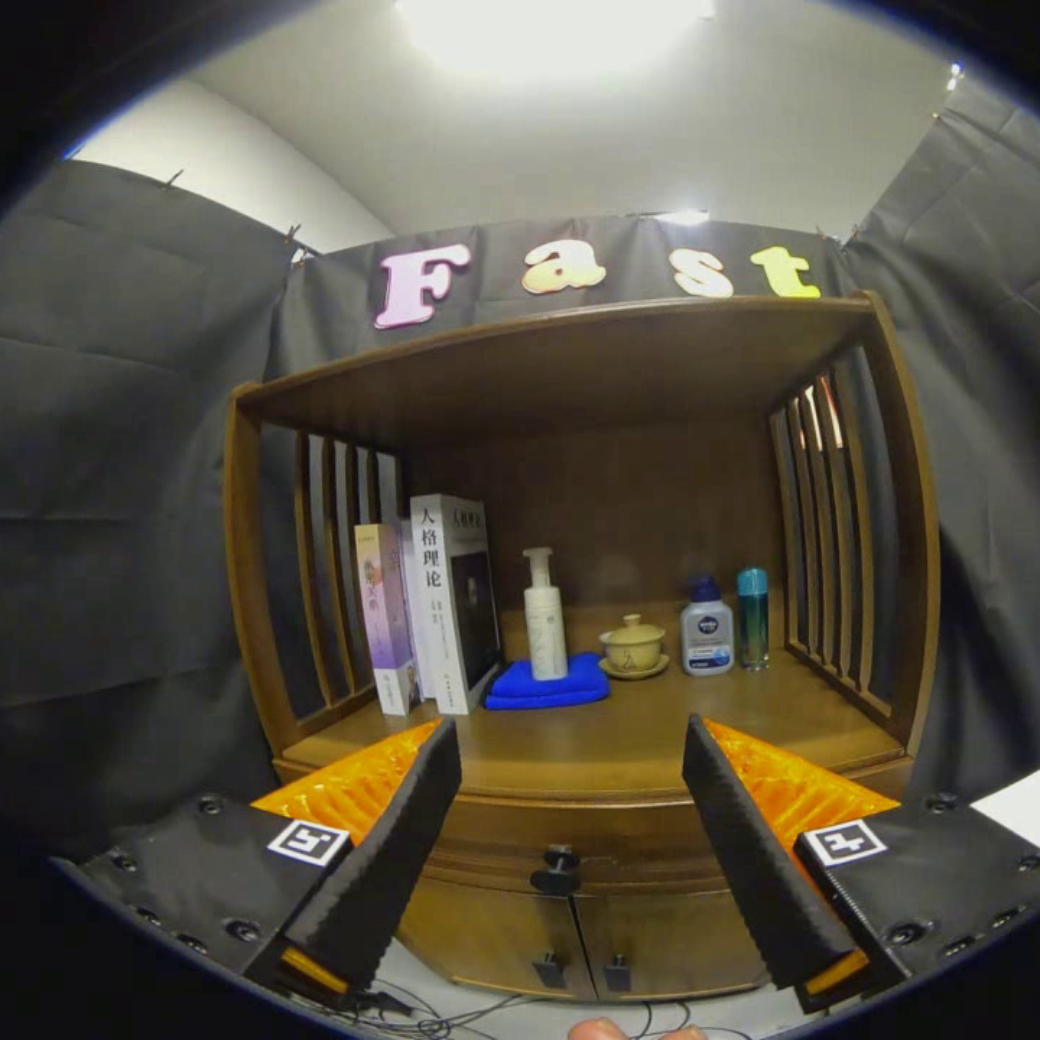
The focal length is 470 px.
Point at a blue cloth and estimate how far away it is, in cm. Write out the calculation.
Pixel: (517, 691)
Edges: (489, 689), (605, 675)
Span in pixels = √((605 - 489)² + (689 - 675)²) = 117 px
True span ≈ 12.9 cm
Depth = focal length · true span / span in pixels = 470 · 12.9 / 117 = 51.8 cm
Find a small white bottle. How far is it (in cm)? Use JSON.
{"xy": [543, 597], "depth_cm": 55.0}
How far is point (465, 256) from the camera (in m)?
1.192
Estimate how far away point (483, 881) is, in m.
0.289
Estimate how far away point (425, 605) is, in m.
0.463
